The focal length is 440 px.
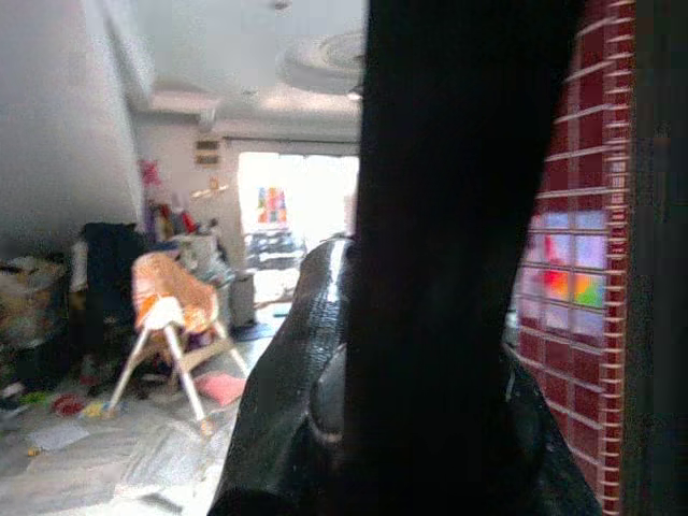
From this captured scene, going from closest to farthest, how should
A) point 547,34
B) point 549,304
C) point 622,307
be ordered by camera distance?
1. point 547,34
2. point 622,307
3. point 549,304

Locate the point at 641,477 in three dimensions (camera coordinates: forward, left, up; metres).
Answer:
(0.572, -0.387, -0.289)

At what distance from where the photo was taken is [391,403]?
59 millimetres

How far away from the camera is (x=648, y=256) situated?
558mm

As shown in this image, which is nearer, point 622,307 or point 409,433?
point 409,433

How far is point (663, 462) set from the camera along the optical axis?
22.77 inches

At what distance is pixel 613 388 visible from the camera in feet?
1.84

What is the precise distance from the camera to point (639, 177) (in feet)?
1.81

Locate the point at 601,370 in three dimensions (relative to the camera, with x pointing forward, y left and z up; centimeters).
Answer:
(57.3, -33.6, -14.8)

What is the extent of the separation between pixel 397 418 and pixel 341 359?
13mm

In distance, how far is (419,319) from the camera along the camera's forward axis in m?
0.06

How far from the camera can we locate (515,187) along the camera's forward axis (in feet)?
0.17

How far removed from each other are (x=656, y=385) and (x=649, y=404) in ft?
0.09

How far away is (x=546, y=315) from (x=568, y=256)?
3.80 inches

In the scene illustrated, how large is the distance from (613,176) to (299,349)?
2.025ft

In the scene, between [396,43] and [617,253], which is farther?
[617,253]

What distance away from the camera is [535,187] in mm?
53

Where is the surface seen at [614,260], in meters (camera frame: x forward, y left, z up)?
(0.564, -0.348, -0.004)

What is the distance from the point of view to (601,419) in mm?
576

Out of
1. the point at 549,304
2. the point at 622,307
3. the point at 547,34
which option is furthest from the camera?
the point at 549,304

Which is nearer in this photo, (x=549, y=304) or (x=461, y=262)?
(x=461, y=262)

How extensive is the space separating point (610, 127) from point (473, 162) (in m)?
0.64
